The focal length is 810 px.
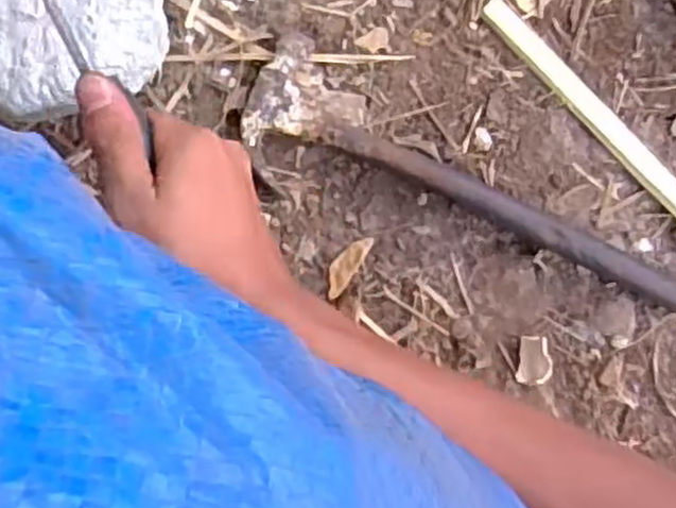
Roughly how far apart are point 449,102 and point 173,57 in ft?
0.585

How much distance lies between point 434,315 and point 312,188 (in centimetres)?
11.3

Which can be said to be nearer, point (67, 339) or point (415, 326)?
point (67, 339)

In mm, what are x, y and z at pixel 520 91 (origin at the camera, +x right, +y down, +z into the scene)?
(121, -108, 524)

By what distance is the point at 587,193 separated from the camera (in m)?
0.530

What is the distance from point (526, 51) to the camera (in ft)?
1.707

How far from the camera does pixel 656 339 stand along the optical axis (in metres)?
0.532

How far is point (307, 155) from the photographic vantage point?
1.701 feet

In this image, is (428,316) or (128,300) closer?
(128,300)

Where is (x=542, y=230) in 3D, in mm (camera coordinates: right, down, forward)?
(130, -15, 505)

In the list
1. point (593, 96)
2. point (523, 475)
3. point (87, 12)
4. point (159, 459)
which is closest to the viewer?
point (159, 459)

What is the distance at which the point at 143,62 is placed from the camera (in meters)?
0.464

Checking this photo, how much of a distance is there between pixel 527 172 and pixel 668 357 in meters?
0.157

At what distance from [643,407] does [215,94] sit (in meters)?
0.346

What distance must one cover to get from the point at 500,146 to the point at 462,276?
0.090m

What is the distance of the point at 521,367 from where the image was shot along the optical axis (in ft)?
1.714

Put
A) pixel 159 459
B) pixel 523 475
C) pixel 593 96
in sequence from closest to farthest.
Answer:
pixel 159 459
pixel 523 475
pixel 593 96

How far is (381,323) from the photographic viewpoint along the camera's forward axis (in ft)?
1.723

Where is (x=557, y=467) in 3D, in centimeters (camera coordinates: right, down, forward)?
(9.0, 8.7, 33.3)

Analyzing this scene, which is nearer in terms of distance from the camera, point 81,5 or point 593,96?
point 81,5

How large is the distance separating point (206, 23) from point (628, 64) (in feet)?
0.926

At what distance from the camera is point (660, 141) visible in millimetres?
536

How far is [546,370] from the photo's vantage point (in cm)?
50.7
